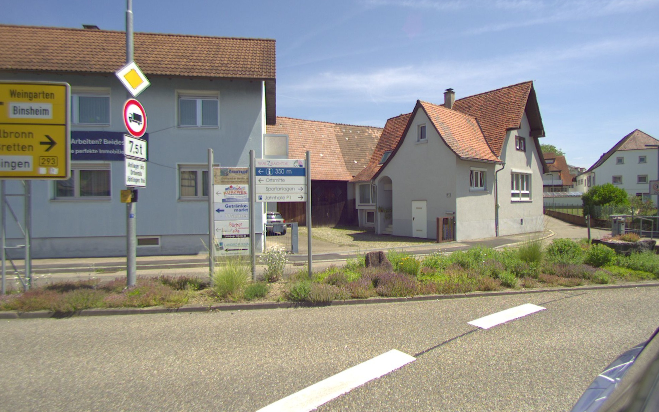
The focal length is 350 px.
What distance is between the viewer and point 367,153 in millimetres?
31918

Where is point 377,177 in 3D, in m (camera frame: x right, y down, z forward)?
(3.07, -1.77, 22.32)

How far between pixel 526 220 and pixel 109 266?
2221 cm

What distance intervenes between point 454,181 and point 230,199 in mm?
14097

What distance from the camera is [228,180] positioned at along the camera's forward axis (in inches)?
242

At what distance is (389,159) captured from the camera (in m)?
21.1

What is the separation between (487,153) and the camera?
1916 cm

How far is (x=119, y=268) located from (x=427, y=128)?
15.5 metres

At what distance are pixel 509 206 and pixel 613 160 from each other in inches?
2300

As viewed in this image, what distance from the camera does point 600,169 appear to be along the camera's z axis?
63347 mm

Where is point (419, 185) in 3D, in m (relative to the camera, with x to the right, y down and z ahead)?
(5.04, -1.09, 19.51)

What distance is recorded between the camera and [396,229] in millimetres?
21063

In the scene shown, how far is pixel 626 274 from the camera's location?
22.2 ft

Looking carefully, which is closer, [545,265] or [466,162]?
[545,265]

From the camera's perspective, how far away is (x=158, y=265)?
11.1 m

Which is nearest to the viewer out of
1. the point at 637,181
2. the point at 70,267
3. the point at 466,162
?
the point at 70,267

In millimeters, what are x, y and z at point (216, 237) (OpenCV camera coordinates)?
(-1959, 528, 6088)

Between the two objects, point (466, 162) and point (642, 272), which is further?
point (466, 162)

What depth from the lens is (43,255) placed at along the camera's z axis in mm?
12285

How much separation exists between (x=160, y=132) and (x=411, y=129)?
43.1ft

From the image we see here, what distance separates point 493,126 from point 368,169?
9.48m

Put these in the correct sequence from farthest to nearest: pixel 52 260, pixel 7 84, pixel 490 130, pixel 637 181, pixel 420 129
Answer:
pixel 637 181 > pixel 490 130 > pixel 420 129 > pixel 52 260 > pixel 7 84
